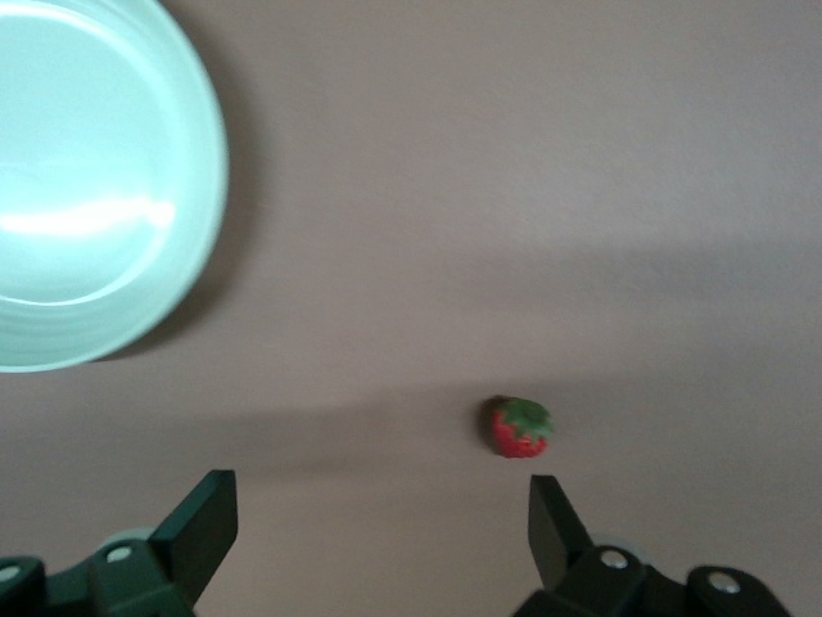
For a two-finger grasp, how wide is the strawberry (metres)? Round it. 0.03 m.
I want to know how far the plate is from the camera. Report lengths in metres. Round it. 0.25 m.
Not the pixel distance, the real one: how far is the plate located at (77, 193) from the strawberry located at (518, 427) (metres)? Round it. 0.25 m.
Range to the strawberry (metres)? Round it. 0.26 m.
